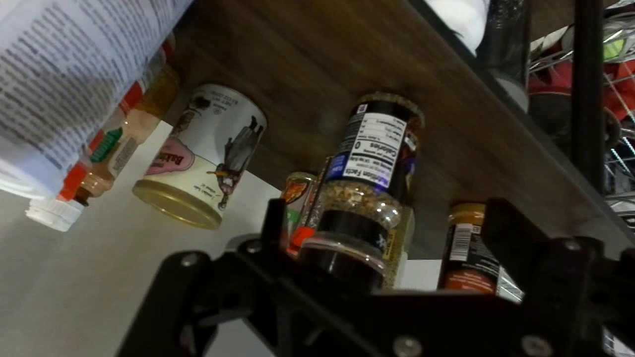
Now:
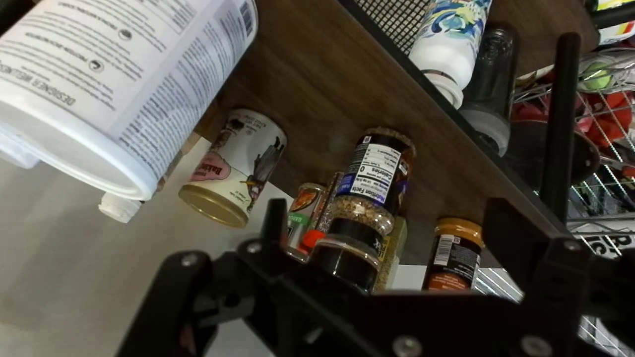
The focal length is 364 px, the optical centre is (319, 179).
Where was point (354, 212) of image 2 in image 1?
[349, 201]
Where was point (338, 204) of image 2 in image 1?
[328, 192]
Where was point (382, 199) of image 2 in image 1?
[385, 183]
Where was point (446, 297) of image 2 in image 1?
on the gripper
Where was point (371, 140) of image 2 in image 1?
[367, 108]
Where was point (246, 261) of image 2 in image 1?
on the gripper
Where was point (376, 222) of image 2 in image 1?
[378, 213]
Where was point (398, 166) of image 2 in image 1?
[403, 140]
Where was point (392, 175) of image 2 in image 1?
[396, 152]
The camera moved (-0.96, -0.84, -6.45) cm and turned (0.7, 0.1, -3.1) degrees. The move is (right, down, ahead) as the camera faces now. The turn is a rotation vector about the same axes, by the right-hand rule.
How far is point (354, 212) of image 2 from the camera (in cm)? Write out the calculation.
In image 1: (349, 201)
Lens distortion: small
Corrected for the turn = (349, 201) rotated by (-0.7, -0.1, 3.1) degrees = (347, 207)
Shift in x = 347 − 354 = -7 px, too small to triangulate
Estimated depth ≈ 27.4 cm
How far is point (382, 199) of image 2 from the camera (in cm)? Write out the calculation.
In image 1: (385, 183)
Lens distortion: small
Corrected for the turn = (385, 183) rotated by (-0.7, -0.1, 3.1) degrees = (384, 191)
Shift in y = 191 − 199 = -8 px, too small to triangulate
Estimated depth ≈ 27.6 cm
